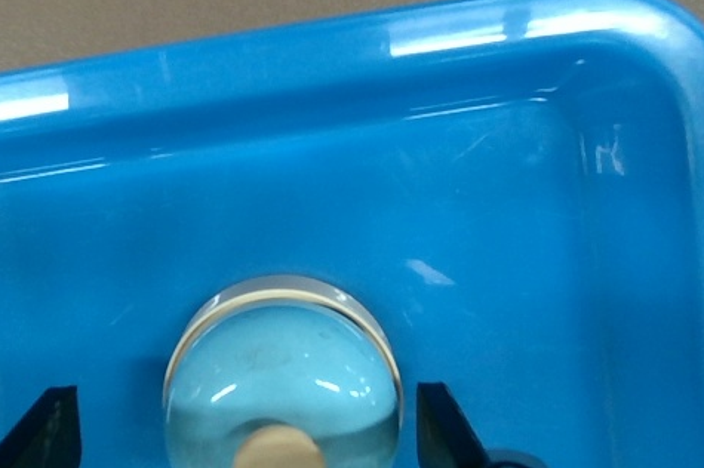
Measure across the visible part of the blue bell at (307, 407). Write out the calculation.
Physical size ≈ 5.9 cm
Edges: (163, 407), (400, 407)
Size in the image = 400 - 163 = 237 px
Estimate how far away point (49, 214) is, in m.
0.162
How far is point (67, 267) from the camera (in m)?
0.164
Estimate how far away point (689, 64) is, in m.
0.124
